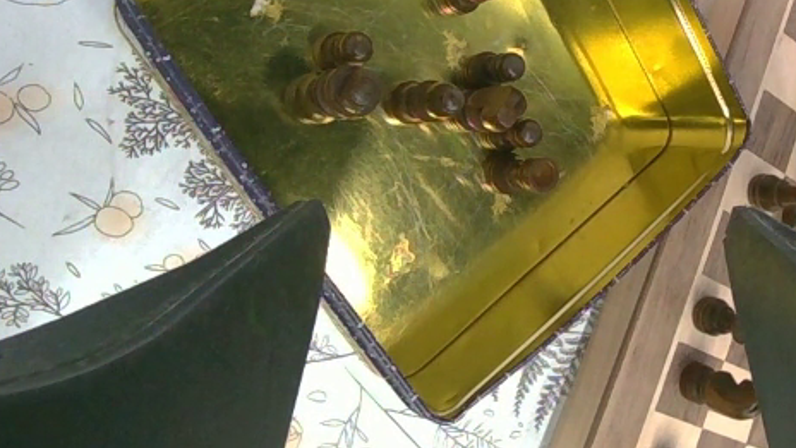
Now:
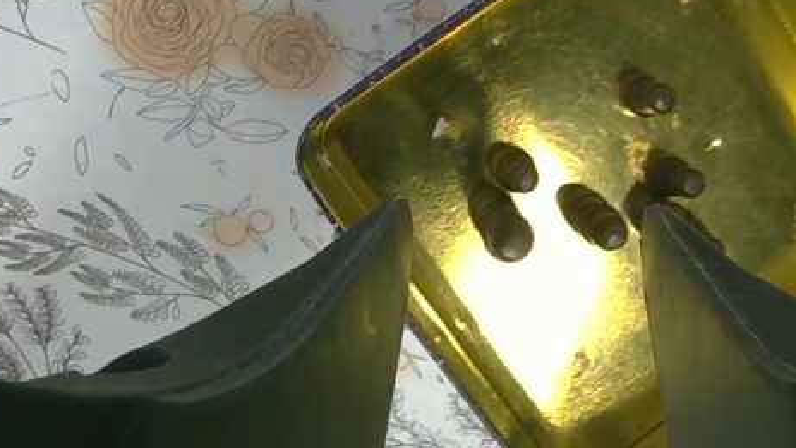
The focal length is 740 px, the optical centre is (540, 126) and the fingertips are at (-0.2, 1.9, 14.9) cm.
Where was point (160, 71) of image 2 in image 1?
out of view
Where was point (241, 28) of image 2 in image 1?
out of view
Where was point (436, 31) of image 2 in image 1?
out of view
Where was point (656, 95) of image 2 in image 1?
out of view
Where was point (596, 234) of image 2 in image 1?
[431, 101]
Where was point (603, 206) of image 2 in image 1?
[431, 83]
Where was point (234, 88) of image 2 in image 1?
out of view
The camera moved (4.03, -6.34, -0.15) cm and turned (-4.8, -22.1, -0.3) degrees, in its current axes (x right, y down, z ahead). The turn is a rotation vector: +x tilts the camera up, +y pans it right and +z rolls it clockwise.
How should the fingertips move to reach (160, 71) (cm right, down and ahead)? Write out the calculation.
Match in image 1: out of view, so can't triangulate
Depth by eye ≈ 25.2 cm
Right of the camera ≈ -13.1 cm
Down from the camera ≈ -1.9 cm
From the fingertips = (right, down, depth) - fingertips = (-13.1, -1.9, 25.2) - (-0.2, 1.9, 14.9) = (-12.9, -3.8, 10.3) cm
Would the fingertips close on that exact spot? no
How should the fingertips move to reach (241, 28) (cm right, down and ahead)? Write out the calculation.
Match in image 1: out of view, so can't triangulate
Depth by eye ≈ 25.5 cm
Right of the camera = (x - centre x) * depth / focal length = (241 - 540) * 25.5 / 740 = -10.3 cm
Down from the camera = (y - centre y) * depth / focal length = (28 - 126) * 25.5 / 740 = -3.4 cm
From the fingertips = (right, down, depth) - fingertips = (-10.3, -3.4, 25.5) - (-0.2, 1.9, 14.9) = (-10.1, -5.3, 10.6) cm
Would the fingertips close on that exact spot? no
